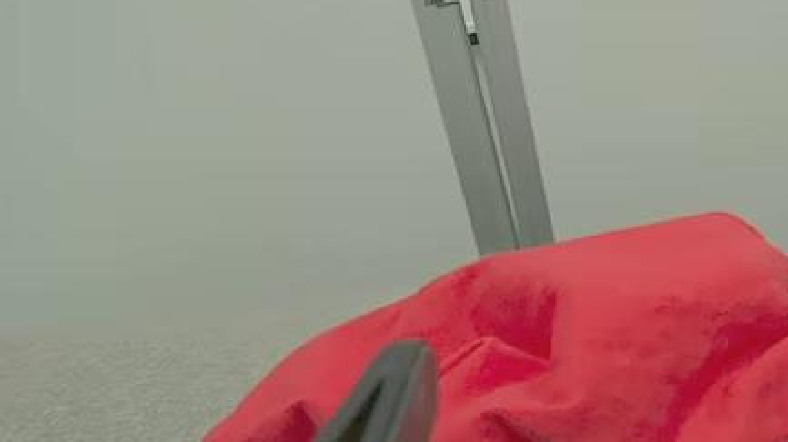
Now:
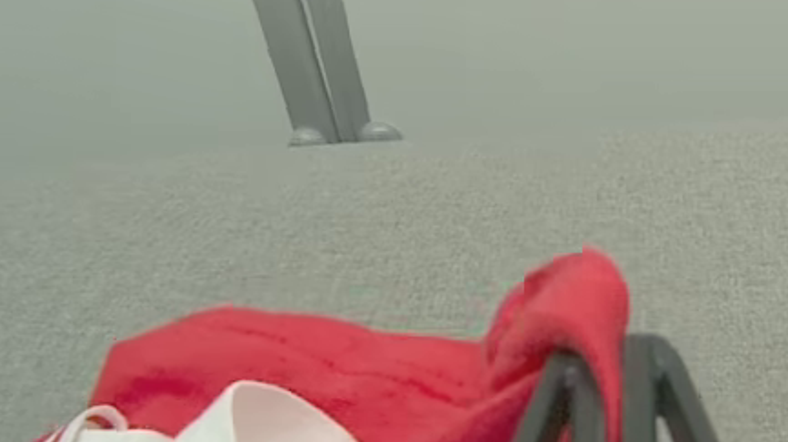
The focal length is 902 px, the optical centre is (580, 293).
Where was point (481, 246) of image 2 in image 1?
hidden
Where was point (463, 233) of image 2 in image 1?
hidden
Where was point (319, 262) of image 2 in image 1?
hidden
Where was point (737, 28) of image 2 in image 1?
out of view
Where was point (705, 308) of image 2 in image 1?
out of view
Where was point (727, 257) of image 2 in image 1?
out of view
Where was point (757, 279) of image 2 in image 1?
out of view
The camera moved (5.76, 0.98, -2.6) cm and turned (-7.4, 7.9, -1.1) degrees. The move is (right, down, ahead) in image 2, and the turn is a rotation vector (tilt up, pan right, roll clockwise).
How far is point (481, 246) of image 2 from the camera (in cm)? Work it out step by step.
Same point in image 1: hidden, so can't triangulate
Depth by eye: about 38.0 cm
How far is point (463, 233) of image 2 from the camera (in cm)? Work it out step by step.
Same point in image 1: hidden, so can't triangulate
Depth by eye: about 38.9 cm
